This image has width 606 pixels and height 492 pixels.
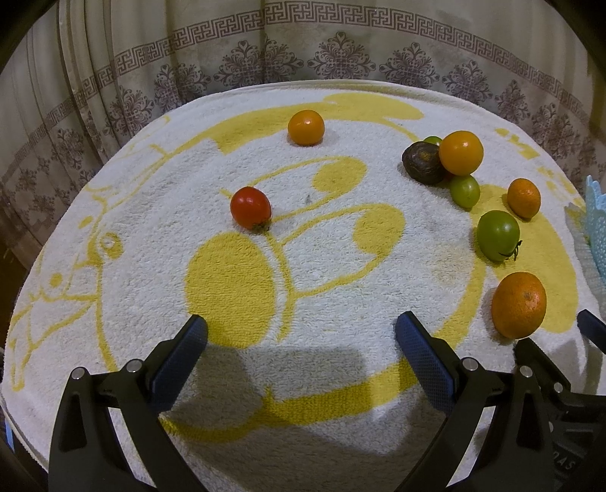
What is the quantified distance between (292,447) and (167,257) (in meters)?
0.136

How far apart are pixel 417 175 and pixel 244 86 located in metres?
0.446

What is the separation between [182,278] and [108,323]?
6.7 centimetres

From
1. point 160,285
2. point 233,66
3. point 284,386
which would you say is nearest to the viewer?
point 284,386

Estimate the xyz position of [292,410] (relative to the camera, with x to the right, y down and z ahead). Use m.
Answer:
(-0.004, 0.074, 0.088)

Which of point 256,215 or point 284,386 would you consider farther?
point 256,215

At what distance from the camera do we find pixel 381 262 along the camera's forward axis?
0.132 meters

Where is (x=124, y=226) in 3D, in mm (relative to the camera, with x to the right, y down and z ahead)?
(-151, -19, 158)

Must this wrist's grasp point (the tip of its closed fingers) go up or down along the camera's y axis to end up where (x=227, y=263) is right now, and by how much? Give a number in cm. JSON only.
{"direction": "up", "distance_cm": 2.6}

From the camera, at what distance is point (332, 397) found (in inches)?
3.57

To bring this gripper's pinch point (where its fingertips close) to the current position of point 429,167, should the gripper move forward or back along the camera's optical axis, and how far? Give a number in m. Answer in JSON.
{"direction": "forward", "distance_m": 0.031}

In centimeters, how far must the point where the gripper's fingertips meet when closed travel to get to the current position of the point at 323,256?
3.5

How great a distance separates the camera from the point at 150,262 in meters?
0.137

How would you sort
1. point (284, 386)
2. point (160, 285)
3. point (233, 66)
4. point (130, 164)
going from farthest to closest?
point (233, 66) → point (130, 164) → point (160, 285) → point (284, 386)

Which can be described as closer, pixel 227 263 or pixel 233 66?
pixel 227 263

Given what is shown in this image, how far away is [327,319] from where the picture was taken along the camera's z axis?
114 mm

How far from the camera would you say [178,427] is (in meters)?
0.079

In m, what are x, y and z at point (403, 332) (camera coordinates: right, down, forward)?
(0.049, 0.040, 0.098)

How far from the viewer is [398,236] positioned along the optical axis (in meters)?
0.143

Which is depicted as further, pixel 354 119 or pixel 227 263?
pixel 354 119

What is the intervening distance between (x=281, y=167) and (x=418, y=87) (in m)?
0.448

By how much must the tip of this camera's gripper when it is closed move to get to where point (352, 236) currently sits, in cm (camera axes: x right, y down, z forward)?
(3.3, -4.3, 1.5)

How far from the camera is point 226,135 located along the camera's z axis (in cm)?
22.6

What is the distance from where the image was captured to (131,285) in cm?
12.7

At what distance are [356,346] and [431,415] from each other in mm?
56

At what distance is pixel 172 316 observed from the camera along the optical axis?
115 millimetres

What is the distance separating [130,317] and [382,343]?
14.8 centimetres
